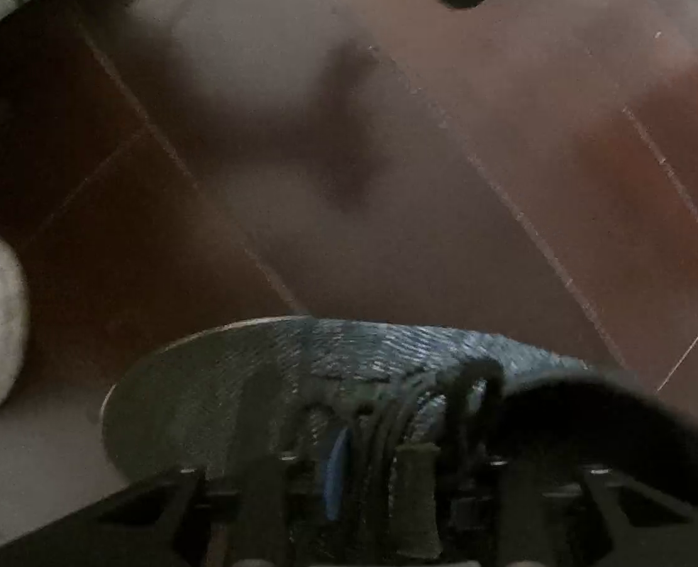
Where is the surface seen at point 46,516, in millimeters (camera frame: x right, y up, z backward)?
(-185, -131, -210)

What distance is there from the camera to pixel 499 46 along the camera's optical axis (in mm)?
242

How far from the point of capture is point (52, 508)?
21.0cm

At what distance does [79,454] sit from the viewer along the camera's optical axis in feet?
0.700

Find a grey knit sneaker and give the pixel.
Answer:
(292,371)

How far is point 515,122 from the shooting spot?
237mm

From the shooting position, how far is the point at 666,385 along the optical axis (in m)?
0.230

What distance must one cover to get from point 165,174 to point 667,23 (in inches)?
14.44

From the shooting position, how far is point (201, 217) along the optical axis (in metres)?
0.225

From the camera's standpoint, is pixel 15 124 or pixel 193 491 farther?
pixel 15 124

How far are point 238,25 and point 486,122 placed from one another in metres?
0.149

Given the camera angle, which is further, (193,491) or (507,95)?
(507,95)

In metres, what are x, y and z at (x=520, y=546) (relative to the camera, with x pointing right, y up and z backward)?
(0.025, -0.039, -0.058)

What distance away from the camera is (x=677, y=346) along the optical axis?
23.3 centimetres

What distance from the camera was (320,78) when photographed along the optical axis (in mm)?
232

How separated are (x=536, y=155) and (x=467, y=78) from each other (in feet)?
0.189

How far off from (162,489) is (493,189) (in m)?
0.209
